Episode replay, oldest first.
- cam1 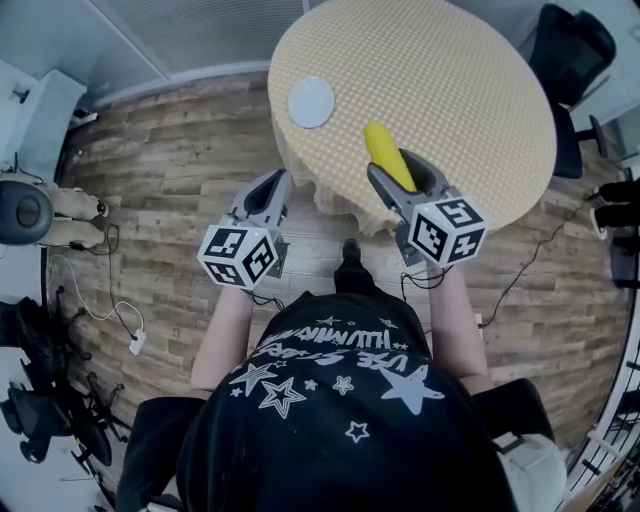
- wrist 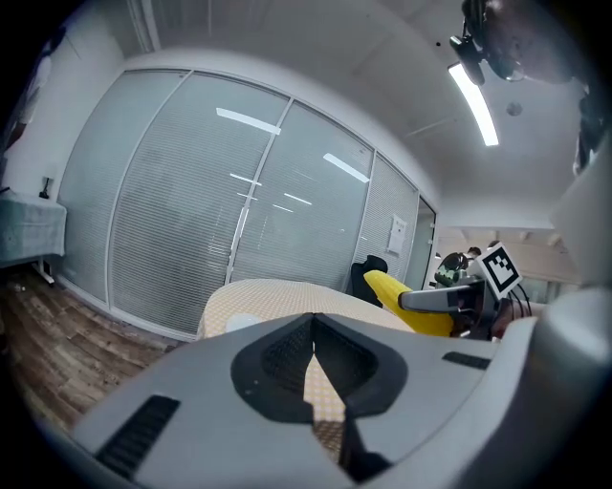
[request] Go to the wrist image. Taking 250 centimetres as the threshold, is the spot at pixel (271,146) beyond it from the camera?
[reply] No.
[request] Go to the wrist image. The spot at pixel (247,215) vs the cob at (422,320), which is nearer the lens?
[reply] cob at (422,320)
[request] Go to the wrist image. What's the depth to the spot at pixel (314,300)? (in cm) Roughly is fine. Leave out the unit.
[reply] 79
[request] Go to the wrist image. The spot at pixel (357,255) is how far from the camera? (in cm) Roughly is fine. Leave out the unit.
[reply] 147
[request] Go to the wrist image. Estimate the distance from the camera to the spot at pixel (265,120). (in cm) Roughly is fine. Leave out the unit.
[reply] 99
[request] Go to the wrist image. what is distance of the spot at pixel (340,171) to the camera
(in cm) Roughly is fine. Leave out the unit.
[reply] 132
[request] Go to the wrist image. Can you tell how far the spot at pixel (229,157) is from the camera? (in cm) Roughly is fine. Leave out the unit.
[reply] 92
